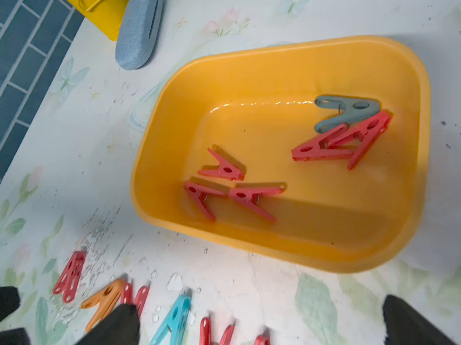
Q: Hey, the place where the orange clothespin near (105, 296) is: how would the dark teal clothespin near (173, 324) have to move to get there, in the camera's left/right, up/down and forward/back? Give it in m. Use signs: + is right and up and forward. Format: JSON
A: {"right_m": -0.089, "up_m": 0.006, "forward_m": 0.041}
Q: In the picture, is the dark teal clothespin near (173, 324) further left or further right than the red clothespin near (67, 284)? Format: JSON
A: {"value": "right"}
